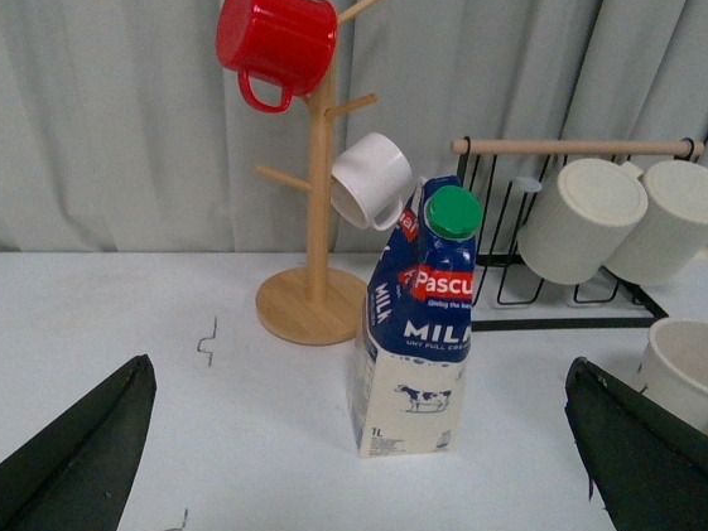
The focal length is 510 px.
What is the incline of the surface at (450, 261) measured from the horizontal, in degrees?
about 63°
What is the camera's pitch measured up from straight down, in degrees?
about 57°
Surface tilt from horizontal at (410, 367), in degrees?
about 85°
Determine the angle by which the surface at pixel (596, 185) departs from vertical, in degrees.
about 65°
